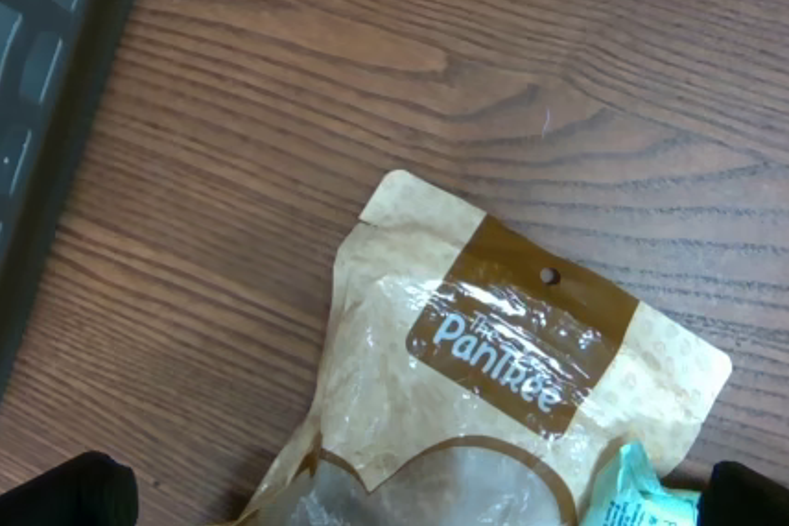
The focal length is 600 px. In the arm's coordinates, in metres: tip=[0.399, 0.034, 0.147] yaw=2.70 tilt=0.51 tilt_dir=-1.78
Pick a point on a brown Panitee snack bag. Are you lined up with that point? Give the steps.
Brown Panitee snack bag: pixel (502, 368)
Spot straight below the gripper: (453, 381)
Error right in the image: about 0.018 m
Error up in the image: about 0.005 m
Image right, in the arm's axes = (cos(yaw), sin(yaw)) = (cos(2.70), sin(2.70)) = (-0.904, 0.427)
Image up, in the arm's axes = (-sin(yaw), cos(yaw)) = (-0.427, -0.904)
Move = error right * image right + error up * image up = 0.018 * (-0.904, 0.427) + 0.005 * (-0.427, -0.904) = (-0.018, 0.003) m
Goal = tip + move = (0.399, 0.034) + (-0.018, 0.003) = (0.381, 0.037) m
Distance to move = sqrt((-0.018)^2 + 0.003^2) = 0.018 m
Lined up (within 0.02 m)? 0.018 < 0.02, so yes
